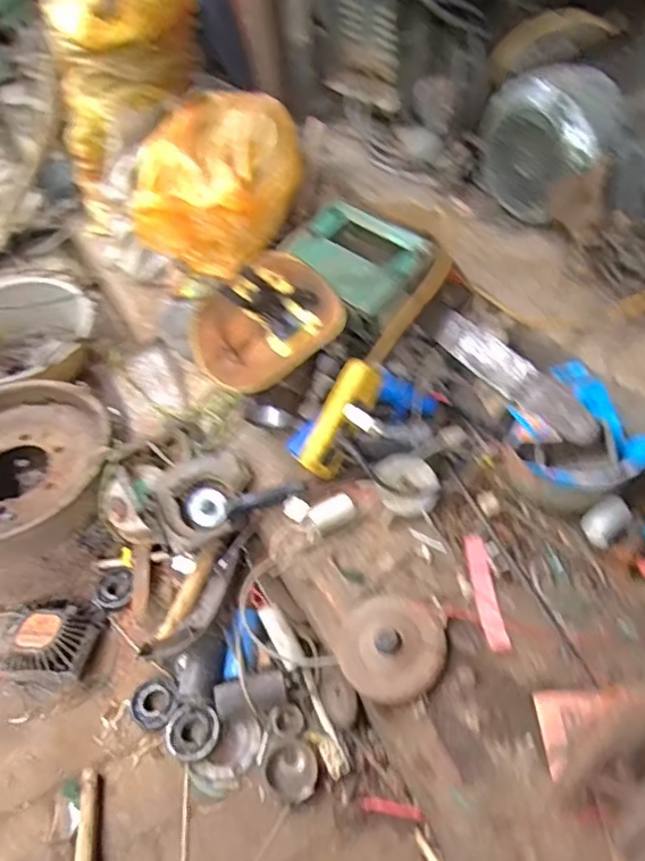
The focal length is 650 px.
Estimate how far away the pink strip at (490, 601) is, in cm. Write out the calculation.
Opposite edges: (470, 534), (500, 654)
Real span ≈ 17.2 cm
Span in pixels = √((500 - 470)² + (654 - 534)²) = 124 px
Depth = focal length · real span / span in pixels = 650 · 17.2 / 124 = 90.2 cm
